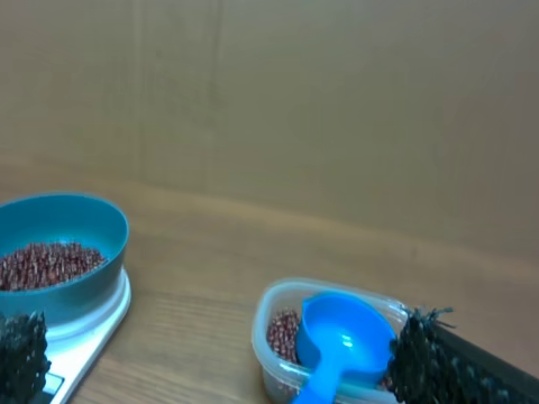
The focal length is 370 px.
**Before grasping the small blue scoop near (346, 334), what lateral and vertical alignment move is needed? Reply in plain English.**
122 mm to the right and 205 mm down, then it's aligned.

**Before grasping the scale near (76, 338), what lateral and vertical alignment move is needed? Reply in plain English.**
145 mm to the left and 197 mm down, then it's aligned.

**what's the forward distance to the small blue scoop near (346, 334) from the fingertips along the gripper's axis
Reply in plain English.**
Around 207 mm to go.

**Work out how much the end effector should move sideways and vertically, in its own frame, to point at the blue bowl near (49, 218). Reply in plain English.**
To line the gripper up with the blue bowl near (49, 218) in its own frame, it should move 215 mm to the left and 132 mm down.

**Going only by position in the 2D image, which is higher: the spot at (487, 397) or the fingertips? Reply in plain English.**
In the 2D image, the fingertips appear higher than the spot at (487, 397).

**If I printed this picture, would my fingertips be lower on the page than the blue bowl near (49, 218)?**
Yes.

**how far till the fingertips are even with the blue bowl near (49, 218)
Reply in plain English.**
319 mm or so.

